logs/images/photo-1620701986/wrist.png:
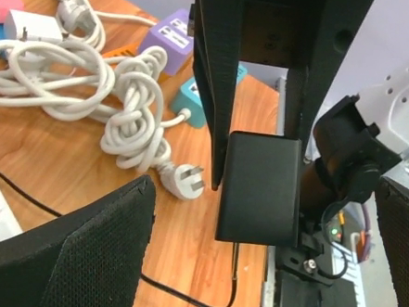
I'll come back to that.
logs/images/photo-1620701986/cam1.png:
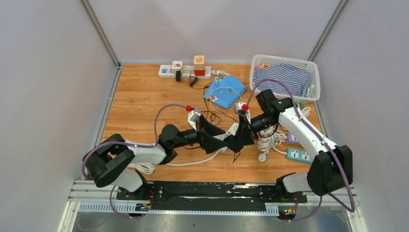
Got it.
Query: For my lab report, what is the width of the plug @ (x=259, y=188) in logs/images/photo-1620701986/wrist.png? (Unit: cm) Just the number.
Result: 3.0
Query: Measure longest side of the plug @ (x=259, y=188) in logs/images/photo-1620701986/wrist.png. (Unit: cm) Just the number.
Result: 4.2
